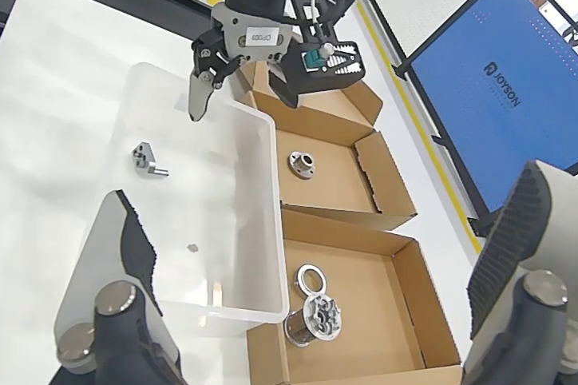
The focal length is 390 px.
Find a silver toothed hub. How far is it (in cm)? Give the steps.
Position in the image: (317, 319)
Edges: (307, 298), (316, 338)
Size in the image = sqrt((316 - 307)^2 + (338 - 298)^2) = 41 px
Actual size: about 4.8 cm
Depth = focal length * actual size / size in the image = 390 * 4.8 / 41 = 45.7 cm
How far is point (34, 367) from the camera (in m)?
0.303
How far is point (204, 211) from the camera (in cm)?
48.7
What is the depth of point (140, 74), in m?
0.502
